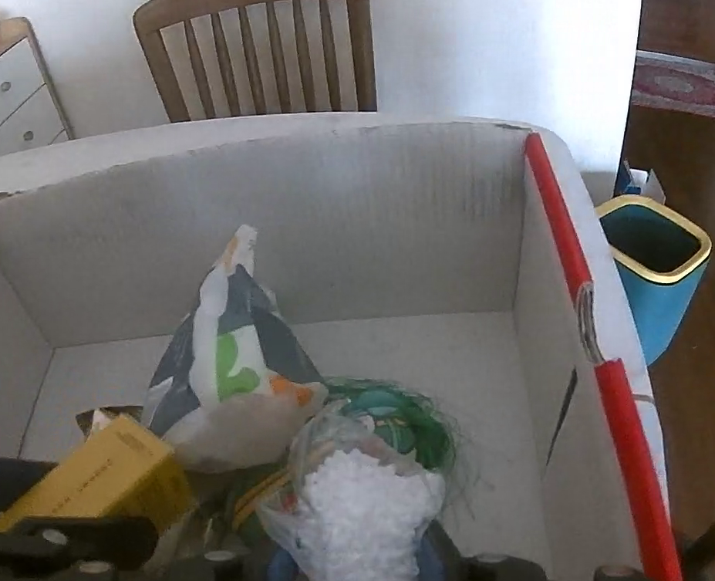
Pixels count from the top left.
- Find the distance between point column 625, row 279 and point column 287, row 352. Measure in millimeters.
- 933 millimeters.
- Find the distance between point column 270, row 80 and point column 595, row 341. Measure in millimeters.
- 1091 millimeters.
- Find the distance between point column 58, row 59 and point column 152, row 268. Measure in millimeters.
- 1188 millimeters.
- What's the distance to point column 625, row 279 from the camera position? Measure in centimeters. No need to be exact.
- 97 centimeters.
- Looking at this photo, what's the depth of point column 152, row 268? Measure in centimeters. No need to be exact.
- 28 centimeters.
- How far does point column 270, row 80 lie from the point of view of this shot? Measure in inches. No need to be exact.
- 44 inches.
